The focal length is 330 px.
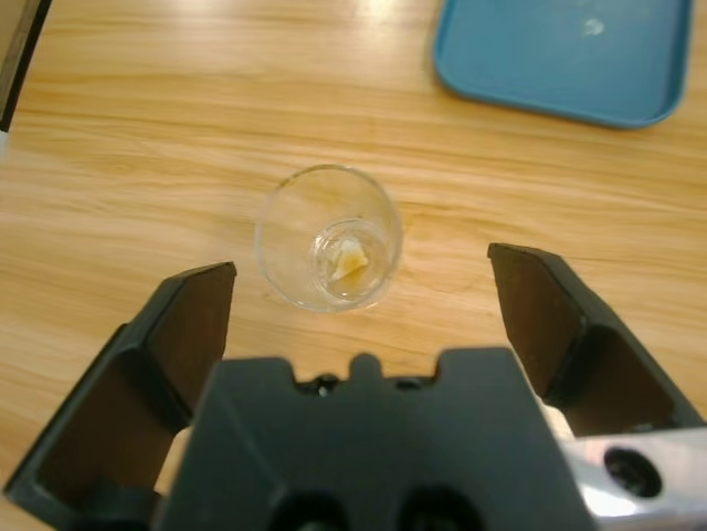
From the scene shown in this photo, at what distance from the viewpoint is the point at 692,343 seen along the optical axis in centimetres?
20.3

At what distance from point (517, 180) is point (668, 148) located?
0.101 metres

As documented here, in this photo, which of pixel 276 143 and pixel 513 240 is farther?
pixel 276 143

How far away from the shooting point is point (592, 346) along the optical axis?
73 millimetres

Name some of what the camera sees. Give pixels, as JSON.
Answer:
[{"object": "small clear glass cup", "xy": [328, 237]}]

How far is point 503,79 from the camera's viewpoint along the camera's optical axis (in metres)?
0.235

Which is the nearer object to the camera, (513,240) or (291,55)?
(513,240)

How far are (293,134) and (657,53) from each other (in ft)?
0.880

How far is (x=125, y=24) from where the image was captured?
0.955 feet

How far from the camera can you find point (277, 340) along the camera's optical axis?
24.4 centimetres

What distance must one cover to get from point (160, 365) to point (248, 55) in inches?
11.34

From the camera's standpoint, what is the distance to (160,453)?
8.0 centimetres

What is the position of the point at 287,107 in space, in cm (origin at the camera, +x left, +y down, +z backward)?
(5.8, -14.2, -25.9)

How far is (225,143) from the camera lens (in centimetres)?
26.5

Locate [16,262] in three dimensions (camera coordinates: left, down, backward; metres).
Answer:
(0.309, -0.022, -0.285)

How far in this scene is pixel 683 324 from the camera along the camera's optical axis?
205mm

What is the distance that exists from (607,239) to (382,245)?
0.149 metres

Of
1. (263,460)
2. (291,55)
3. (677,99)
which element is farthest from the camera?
(291,55)
